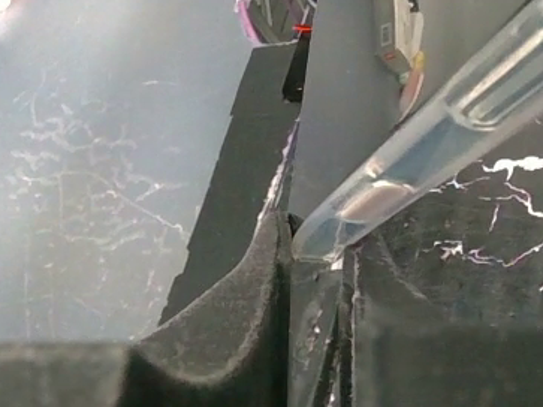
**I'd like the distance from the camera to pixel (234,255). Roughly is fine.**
0.42 m.

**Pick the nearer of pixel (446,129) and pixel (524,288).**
Pixel (446,129).

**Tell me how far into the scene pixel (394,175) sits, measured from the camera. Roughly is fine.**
0.08 m.

